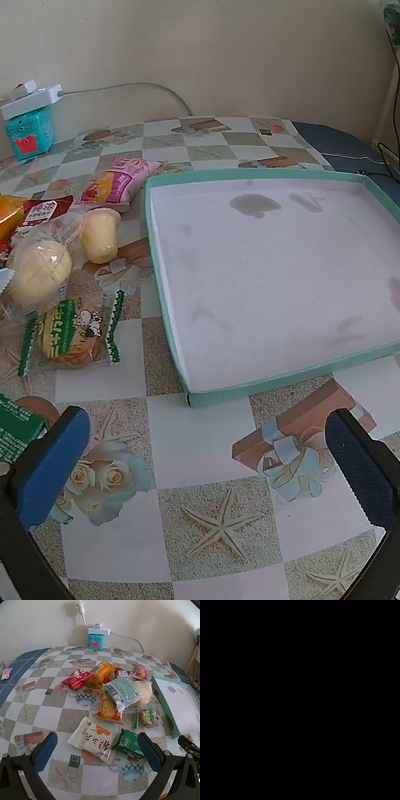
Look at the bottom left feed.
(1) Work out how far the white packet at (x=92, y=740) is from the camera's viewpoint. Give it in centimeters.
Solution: 16.1
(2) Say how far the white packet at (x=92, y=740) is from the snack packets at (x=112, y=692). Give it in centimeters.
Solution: 10.2
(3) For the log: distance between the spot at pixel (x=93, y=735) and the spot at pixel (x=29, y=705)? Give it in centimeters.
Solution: 20.6
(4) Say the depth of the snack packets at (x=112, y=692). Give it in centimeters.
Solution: 19.2
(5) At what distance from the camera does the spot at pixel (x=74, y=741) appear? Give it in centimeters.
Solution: 15.9
